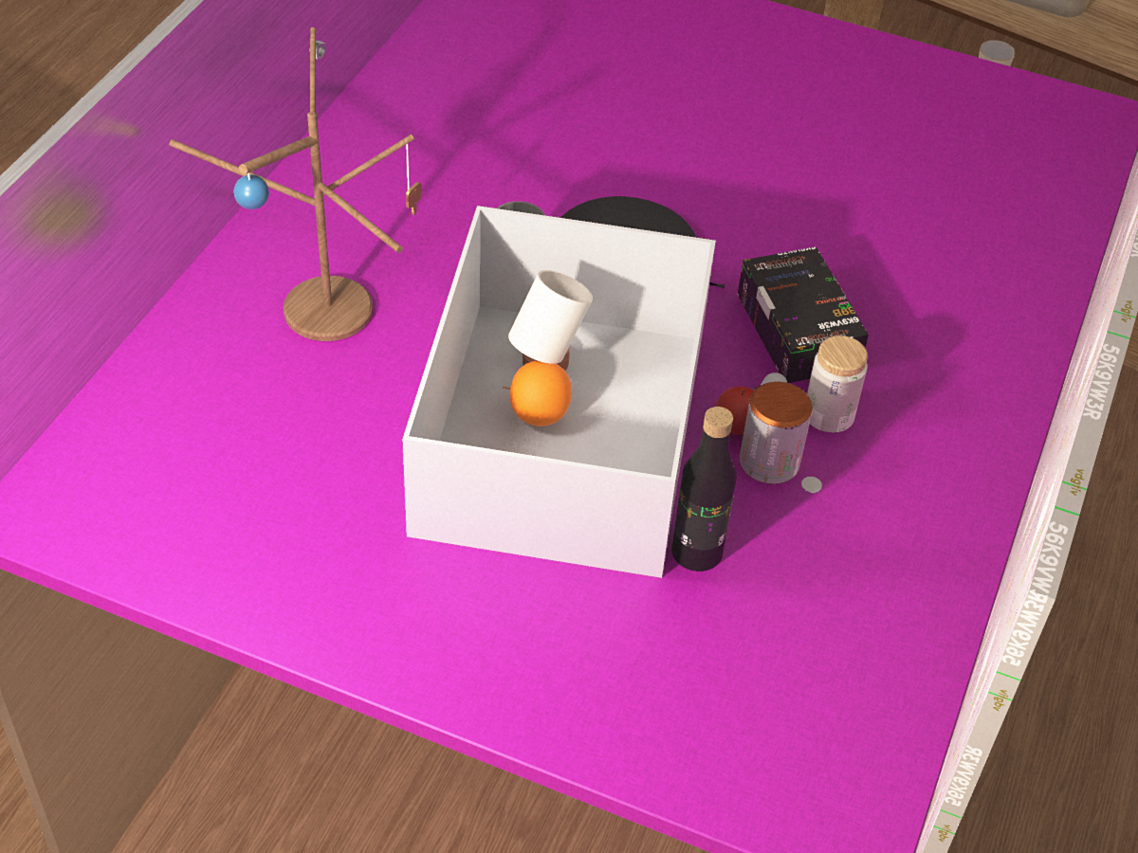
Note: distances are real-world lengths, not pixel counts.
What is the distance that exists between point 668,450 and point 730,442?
0.081 m

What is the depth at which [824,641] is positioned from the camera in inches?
74.68

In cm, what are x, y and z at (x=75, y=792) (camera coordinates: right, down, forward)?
(-71.6, 53.2, 245.6)

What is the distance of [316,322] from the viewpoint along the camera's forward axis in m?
2.183

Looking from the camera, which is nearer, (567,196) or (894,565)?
(894,565)

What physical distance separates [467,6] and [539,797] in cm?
127.8

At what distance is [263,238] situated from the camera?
2309 millimetres

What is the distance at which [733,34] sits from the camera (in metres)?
2.682

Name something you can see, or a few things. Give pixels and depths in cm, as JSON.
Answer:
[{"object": "can", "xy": [775, 432], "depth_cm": 197.8}, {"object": "bottle", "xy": [706, 497], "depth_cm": 185.7}]

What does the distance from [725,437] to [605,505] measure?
6.27 inches

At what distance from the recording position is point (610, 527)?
1896 millimetres

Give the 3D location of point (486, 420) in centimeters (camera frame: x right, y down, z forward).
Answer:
(-10.3, -0.8, 209.6)

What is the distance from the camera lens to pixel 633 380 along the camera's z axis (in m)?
2.154

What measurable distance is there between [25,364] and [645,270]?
0.758 metres

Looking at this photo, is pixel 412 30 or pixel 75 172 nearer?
pixel 75 172

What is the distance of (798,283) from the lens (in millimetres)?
2199

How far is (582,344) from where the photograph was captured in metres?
2.193

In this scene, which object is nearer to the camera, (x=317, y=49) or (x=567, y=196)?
(x=317, y=49)
